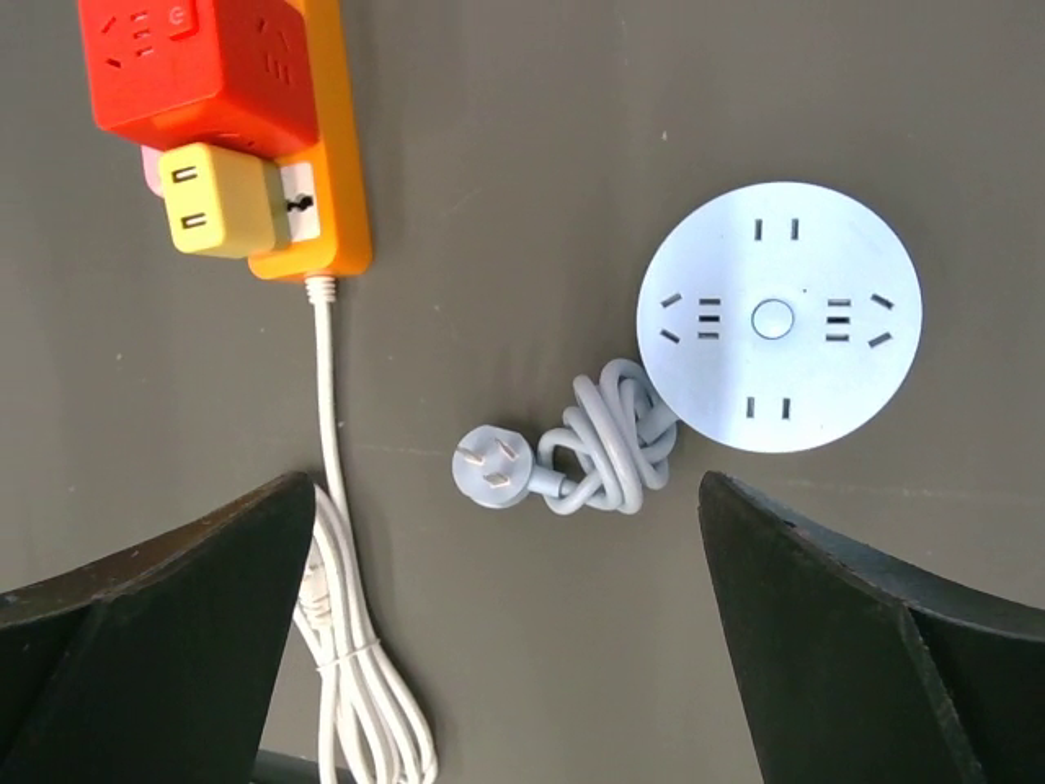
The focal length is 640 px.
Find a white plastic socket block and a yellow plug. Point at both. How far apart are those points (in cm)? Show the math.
White plastic socket block: pixel (781, 294), depth: about 23.6 cm
Yellow plug: pixel (222, 195), depth: about 25.0 cm
Difference across the image: about 21.8 cm
Depth difference = 25.0 - 23.6 = 1.4 cm
Distance = sqrt(difference across the image^2 + depth difference^2) = sqrt(21.8^2 + 1.4^2) = 21.8 cm
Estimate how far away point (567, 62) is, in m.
0.277
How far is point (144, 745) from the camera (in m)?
0.082
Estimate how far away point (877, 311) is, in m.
0.228
